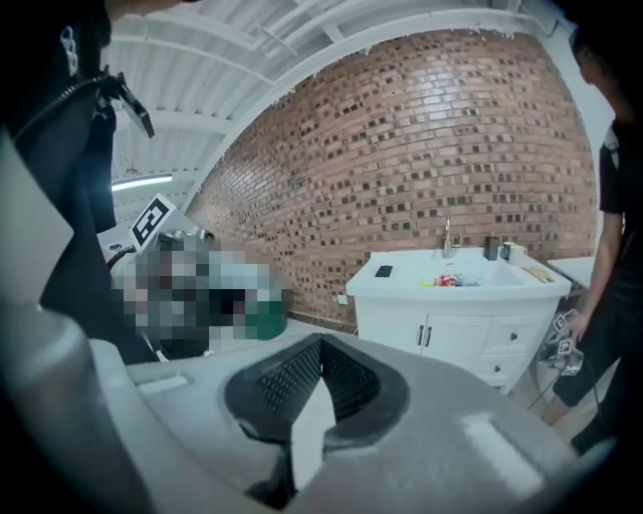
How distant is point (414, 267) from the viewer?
799 millimetres

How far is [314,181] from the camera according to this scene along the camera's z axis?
3.830 ft

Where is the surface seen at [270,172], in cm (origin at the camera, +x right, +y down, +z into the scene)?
(-51.8, -87.7, 138.7)

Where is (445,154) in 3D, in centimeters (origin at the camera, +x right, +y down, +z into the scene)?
(73.5, -61.9, 64.7)

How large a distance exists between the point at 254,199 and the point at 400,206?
5.010 feet

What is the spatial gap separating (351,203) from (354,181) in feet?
0.526

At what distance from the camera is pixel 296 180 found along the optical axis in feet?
4.122

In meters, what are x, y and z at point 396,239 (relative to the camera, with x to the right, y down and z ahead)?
(0.509, -0.128, 0.972)

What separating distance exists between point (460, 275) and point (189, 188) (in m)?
5.046

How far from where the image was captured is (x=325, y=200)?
117.3 cm

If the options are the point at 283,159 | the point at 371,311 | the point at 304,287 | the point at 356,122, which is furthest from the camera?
the point at 304,287

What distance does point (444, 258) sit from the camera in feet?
2.532

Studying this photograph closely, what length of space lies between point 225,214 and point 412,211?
246.1 centimetres

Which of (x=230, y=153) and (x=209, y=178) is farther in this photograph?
(x=209, y=178)

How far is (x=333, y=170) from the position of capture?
1057mm

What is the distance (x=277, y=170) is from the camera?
4.377 ft

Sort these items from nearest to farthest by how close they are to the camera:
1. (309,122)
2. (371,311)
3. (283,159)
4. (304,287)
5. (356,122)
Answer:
1. (371,311)
2. (356,122)
3. (309,122)
4. (283,159)
5. (304,287)

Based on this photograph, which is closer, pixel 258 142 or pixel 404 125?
pixel 404 125

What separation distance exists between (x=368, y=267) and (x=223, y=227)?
242.1cm

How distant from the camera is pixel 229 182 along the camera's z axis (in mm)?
1844

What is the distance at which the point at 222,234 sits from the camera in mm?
2339

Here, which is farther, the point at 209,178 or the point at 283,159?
the point at 209,178

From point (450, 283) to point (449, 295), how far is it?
307 millimetres
